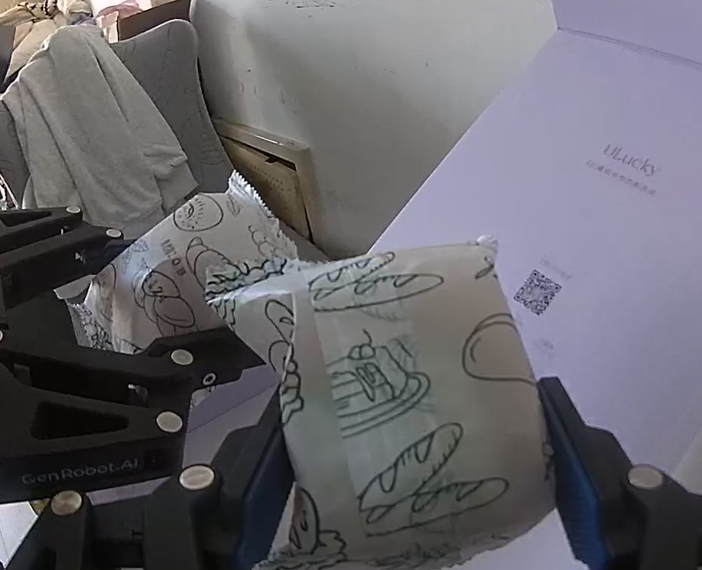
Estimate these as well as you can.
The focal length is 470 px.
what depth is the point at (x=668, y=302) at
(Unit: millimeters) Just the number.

176

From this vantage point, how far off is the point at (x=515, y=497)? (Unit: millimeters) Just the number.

85

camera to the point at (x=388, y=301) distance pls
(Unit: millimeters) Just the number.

102

